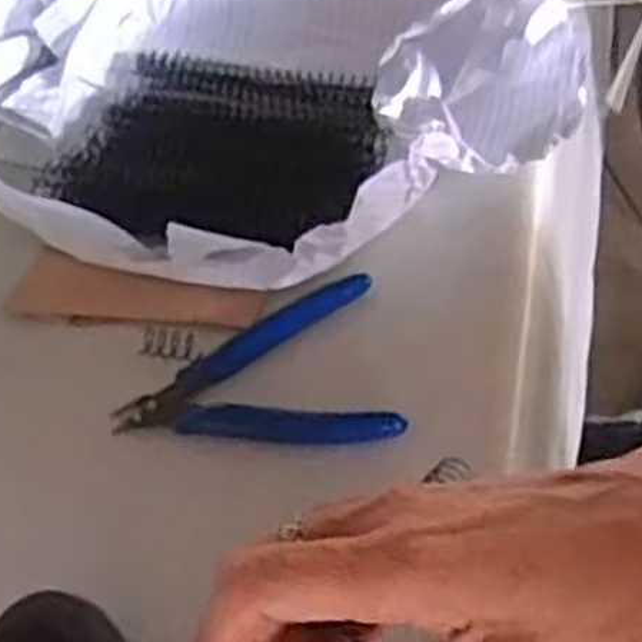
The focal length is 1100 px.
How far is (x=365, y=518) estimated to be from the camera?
29.2 cm

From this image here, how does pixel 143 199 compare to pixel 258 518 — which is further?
pixel 143 199

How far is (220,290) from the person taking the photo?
19.61 inches

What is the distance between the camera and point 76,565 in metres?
0.431

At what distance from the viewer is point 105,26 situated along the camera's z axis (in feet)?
1.999

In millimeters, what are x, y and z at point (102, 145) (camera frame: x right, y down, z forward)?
(-116, -94, 583)

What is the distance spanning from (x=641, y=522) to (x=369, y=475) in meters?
0.157

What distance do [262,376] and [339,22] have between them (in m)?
0.235

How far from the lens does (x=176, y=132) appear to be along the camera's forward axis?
57.1 centimetres

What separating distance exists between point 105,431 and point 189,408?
0.038m

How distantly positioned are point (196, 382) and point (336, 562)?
0.690 feet

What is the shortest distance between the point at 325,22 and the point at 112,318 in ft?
0.710

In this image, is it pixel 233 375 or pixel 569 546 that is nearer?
pixel 569 546

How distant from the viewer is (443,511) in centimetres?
29.1

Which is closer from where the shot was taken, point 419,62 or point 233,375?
point 233,375

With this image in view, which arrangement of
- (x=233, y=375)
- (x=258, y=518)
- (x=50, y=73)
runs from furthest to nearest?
(x=50, y=73)
(x=233, y=375)
(x=258, y=518)

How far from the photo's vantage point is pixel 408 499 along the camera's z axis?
0.294 m

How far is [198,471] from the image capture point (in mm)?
448

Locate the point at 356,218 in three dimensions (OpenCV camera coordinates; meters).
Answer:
(0.016, -0.045, 0.481)

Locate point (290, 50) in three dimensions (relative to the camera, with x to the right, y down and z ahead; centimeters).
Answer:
(-1.7, -15.3, 61.4)

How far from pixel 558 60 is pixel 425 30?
6.9cm

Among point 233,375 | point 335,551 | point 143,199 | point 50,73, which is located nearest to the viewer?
point 335,551

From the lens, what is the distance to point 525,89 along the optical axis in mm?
537
